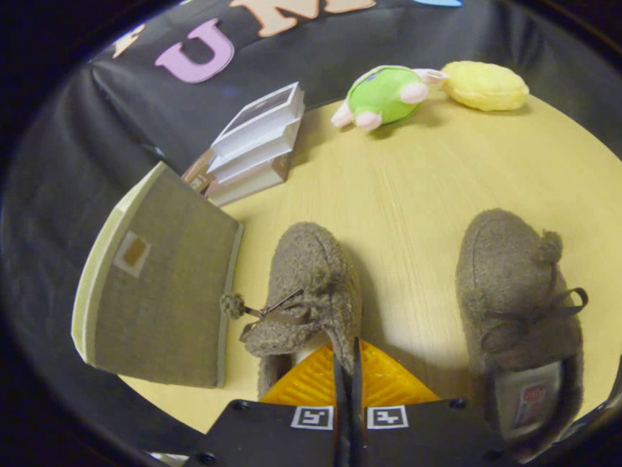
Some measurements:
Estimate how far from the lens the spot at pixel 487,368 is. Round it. 0.09 m from the camera.
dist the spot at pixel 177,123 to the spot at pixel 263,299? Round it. The distance is about 0.94 m.
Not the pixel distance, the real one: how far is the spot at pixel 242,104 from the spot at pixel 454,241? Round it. Straight line: 0.85 m.
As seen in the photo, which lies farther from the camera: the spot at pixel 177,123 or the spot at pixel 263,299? The spot at pixel 177,123, I'd say.
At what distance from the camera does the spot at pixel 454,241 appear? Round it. 0.20 m from the camera.
